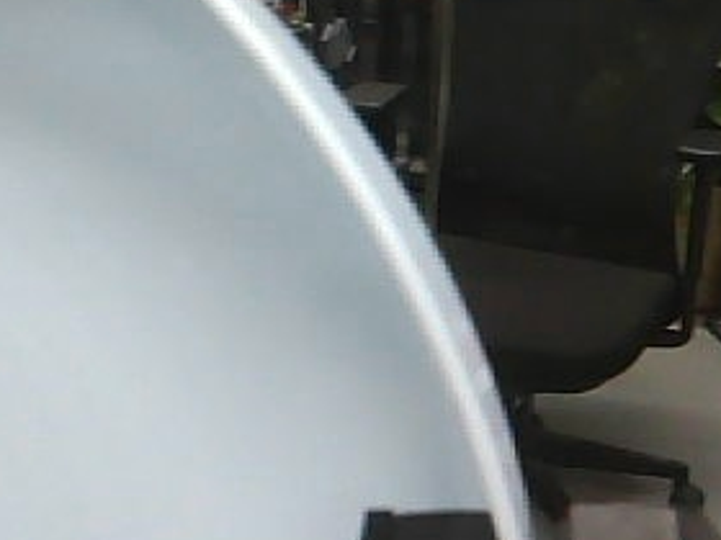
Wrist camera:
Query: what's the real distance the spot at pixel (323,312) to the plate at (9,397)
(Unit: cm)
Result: approx. 4.0 centimetres
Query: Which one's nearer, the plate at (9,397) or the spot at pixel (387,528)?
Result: the spot at pixel (387,528)
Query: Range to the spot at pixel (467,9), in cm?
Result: approx. 208.4 centimetres
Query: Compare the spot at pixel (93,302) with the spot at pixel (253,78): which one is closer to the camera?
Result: the spot at pixel (253,78)
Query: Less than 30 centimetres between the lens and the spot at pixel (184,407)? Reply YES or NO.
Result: YES
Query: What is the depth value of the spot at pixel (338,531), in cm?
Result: approx. 13.1 centimetres
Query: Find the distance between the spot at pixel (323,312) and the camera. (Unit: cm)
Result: approx. 12.6 centimetres
